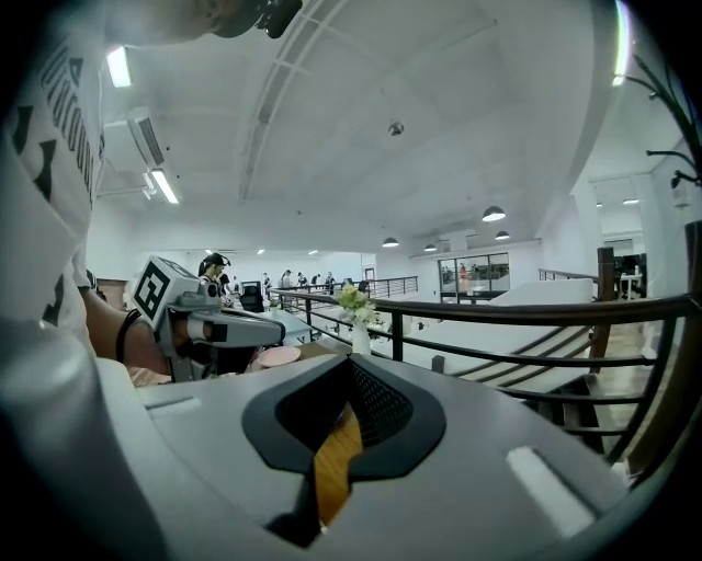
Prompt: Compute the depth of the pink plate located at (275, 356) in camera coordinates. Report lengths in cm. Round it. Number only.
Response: 88

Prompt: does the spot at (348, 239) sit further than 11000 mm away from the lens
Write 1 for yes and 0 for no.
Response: 0

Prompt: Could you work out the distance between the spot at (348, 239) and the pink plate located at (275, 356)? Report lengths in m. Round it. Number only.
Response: 4.93

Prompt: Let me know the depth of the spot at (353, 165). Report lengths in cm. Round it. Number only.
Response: 320

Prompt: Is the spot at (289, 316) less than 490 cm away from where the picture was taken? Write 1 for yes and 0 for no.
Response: 1

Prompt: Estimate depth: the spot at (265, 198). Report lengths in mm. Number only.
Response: 4078

